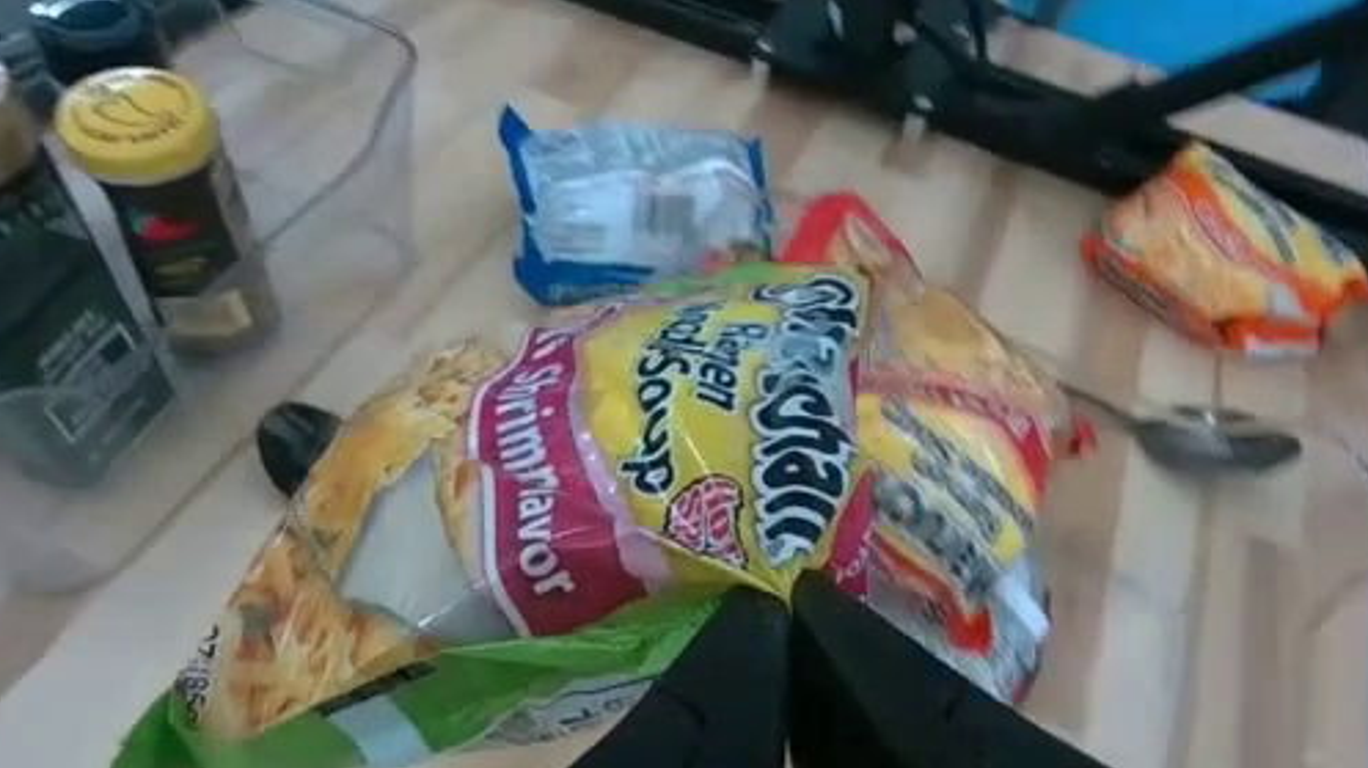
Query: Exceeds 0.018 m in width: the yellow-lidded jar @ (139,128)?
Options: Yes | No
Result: Yes
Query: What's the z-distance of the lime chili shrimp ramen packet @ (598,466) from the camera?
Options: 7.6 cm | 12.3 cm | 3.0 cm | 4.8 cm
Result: 12.3 cm
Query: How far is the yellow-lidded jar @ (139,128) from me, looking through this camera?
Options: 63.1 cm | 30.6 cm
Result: 30.6 cm
